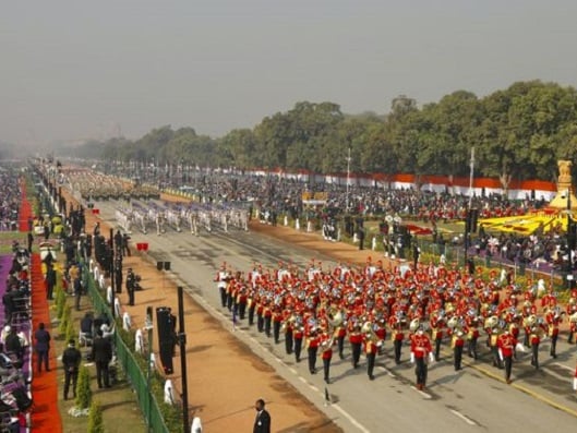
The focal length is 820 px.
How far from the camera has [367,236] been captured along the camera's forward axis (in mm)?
66285

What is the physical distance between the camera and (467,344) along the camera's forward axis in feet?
94.7

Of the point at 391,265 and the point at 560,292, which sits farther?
the point at 391,265

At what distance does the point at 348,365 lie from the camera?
86.7ft

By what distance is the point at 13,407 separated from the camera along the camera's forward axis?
66.4ft

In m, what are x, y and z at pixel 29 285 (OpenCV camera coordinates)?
(-12.39, 3.30, 39.51)

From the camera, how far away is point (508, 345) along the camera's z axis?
24.3 metres

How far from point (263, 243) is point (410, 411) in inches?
1691

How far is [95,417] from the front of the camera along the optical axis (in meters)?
17.5

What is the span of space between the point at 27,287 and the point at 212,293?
30.6 ft

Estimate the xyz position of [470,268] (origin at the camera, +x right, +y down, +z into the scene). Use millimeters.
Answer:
(9651, 2774, 43294)

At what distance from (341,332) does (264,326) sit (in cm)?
608

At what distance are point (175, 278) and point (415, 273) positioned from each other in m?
16.6

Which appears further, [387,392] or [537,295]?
[537,295]

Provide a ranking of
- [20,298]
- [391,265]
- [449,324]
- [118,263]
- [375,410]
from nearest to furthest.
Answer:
[375,410], [449,324], [20,298], [118,263], [391,265]

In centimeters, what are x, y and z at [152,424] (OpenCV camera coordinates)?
(-316, 483, 1905)

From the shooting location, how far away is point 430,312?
29.9 m

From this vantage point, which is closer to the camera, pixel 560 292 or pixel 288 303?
pixel 288 303

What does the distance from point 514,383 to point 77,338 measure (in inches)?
602

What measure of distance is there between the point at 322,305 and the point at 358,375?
4.57m

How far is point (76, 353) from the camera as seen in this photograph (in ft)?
76.0

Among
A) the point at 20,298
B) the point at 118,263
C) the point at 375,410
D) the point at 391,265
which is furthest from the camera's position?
the point at 391,265

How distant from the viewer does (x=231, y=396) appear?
23.4 m
